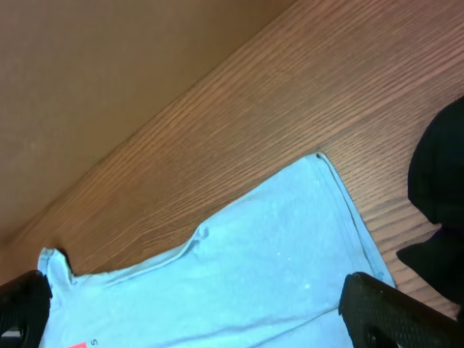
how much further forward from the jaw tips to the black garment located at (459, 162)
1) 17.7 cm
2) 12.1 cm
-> 1) 17.7 cm
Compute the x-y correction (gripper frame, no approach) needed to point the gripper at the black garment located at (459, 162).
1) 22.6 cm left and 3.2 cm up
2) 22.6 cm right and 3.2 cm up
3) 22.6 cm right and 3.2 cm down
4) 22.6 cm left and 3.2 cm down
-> 3) 22.6 cm right and 3.2 cm down
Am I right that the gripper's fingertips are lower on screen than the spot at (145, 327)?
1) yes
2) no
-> 2) no
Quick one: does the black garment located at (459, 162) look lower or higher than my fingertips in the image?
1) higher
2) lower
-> 1) higher
